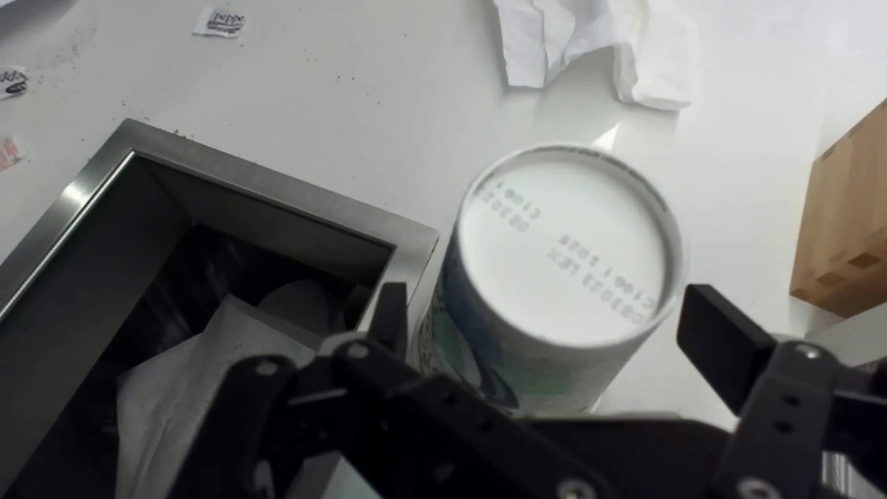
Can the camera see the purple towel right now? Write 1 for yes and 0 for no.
0

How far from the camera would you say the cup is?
130 mm

